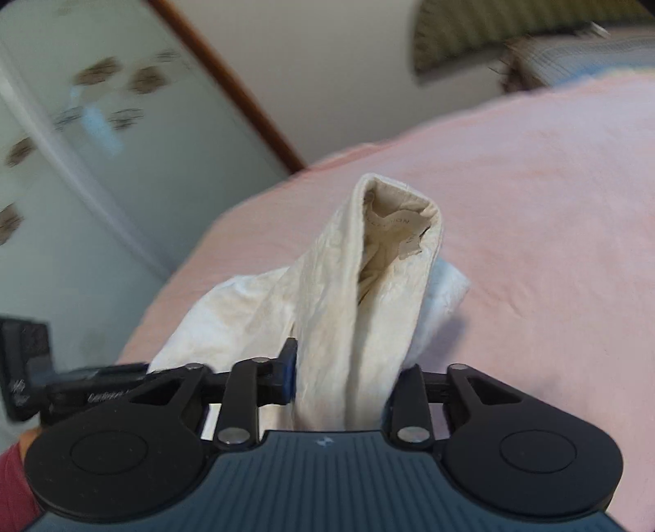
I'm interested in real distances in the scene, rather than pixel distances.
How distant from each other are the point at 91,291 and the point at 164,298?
0.494m

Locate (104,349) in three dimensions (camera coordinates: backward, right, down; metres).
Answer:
(-0.757, -0.721, 0.226)

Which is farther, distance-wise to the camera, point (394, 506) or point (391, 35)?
point (391, 35)

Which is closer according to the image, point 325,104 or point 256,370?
point 256,370

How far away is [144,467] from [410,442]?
0.178 feet

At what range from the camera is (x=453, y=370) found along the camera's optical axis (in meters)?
0.088

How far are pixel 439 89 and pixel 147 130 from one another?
114.1 centimetres

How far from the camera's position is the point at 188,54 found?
107.0cm

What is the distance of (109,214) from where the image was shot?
0.814m

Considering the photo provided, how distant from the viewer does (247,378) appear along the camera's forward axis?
8.3 cm

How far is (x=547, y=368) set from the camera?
0.132 meters

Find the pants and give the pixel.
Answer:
(368, 294)

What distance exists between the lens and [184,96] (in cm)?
106.6

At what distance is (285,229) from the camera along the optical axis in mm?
440

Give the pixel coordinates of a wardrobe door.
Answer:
(82, 143)

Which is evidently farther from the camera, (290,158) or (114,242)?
(290,158)

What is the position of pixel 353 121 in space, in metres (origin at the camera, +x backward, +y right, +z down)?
(-1.176, 0.102, -0.676)

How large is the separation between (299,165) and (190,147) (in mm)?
571

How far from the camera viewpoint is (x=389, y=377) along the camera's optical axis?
0.085 meters
